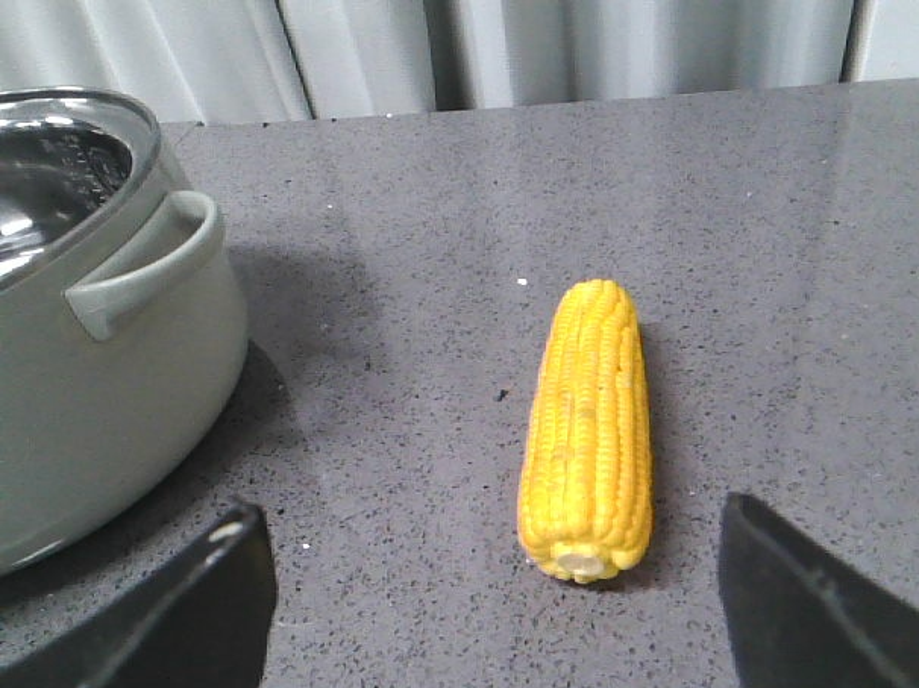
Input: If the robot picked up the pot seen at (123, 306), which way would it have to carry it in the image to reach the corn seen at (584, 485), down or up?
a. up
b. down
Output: b
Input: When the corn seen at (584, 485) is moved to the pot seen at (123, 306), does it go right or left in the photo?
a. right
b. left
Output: b
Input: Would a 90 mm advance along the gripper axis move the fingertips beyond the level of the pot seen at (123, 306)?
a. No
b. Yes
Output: a
